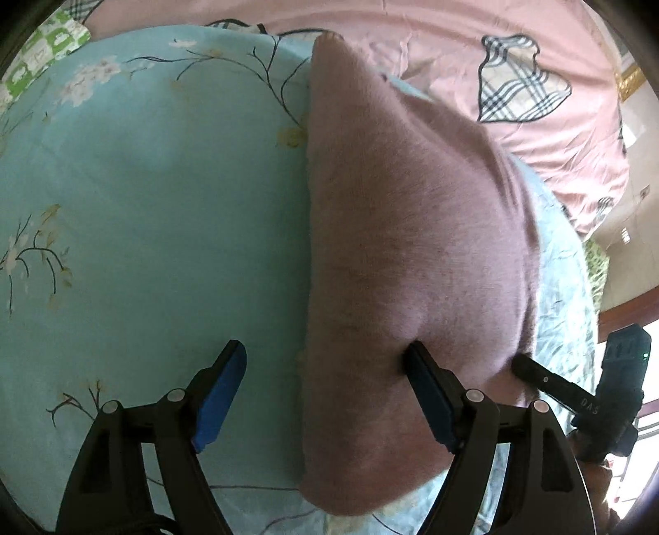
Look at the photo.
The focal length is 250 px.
Q1. What depth does the camera see the blue flowered sheet located at x=144, y=206 at, in cm? A rough figure will do.
A1. 11 centimeters

Q2. How much more depth does the spot at pixel x=265, y=227 have than the spot at pixel x=373, y=310, in cm? A rough figure will do.
A2. 4 centimeters

Q3. Where along the depth axis is the pink sweater located at x=411, y=231, counting from the camera, in cm? A rough figure will do.
A3. 11 centimeters

Q4. How far back from the lens is the spot at pixel x=403, y=389, in cm? A rough figure will do.
A4. 10 centimeters

Q5. Find the distance between the spot at pixel x=265, y=227 and the pink sweater located at x=411, y=231. Use cm. A rough figure will do.
A5. 8 centimeters

Q6. Where along the depth axis is the spot at pixel x=340, y=311, counting from the camera, in cm? A rough figure will do.
A6. 10 centimeters

